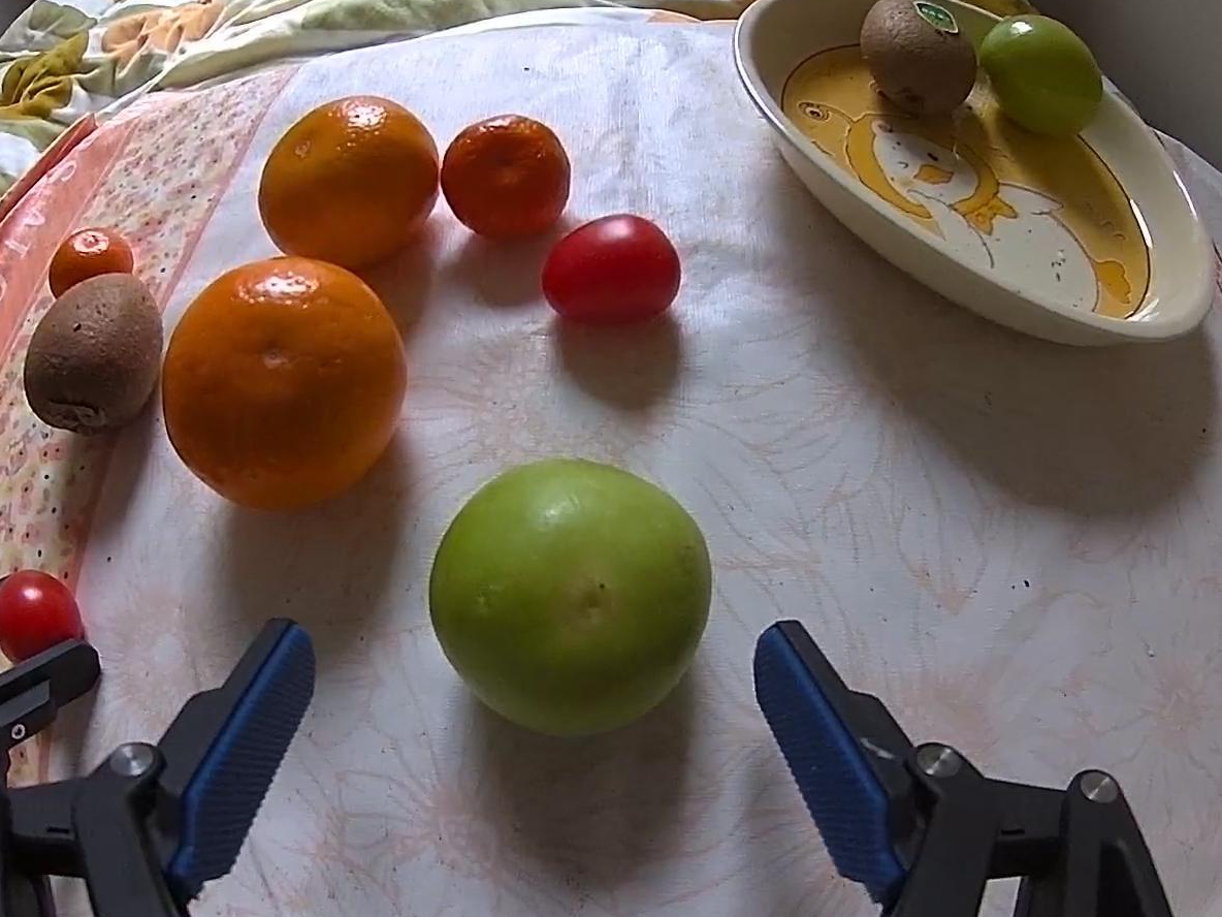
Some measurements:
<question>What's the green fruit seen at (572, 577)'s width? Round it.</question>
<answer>5 centimeters</answer>
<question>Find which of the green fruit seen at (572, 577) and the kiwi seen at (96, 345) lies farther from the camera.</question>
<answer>The kiwi</answer>
